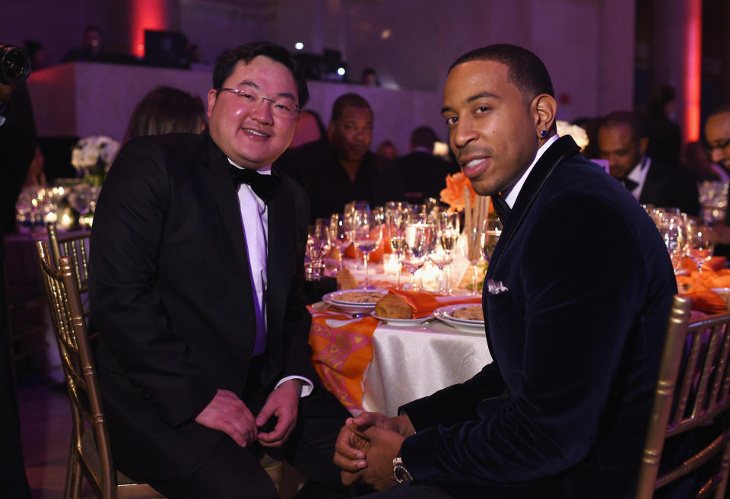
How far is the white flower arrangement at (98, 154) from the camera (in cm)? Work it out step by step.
Opposite edges: (71, 151), (118, 151)
Actual size ≈ 34.0 cm
Size in the image = 118 - 71 = 47 px
Focal length ≈ 670 px
Distance from the camera = focal length × actual size / size in the image = 670 × 34.0 / 47 = 484.7 cm
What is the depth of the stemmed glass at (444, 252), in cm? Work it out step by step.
Opposite edges: (455, 211), (440, 291)
Actual size ≈ 29.8 cm
Size in the image = √((455 - 440)² + (291 - 211)²) = 81 px
Distance from the camera = focal length × actual size / size in the image = 670 × 29.8 / 81 = 246.5 cm
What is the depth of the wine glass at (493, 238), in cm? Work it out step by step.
Opposite edges: (497, 217), (486, 261)
Actual size ≈ 15.8 cm
Size in the image = √((497 - 486)² + (261 - 217)²) = 45 px
Distance from the camera = focal length × actual size / size in the image = 670 × 15.8 / 45 = 235.2 cm
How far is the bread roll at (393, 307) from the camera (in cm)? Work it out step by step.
Opposite edges: (374, 308), (412, 308)
Actual size ≈ 11.8 cm
Size in the image = 412 - 374 = 38 px
Distance from the camera = focal length × actual size / size in the image = 670 × 11.8 / 38 = 208.1 cm
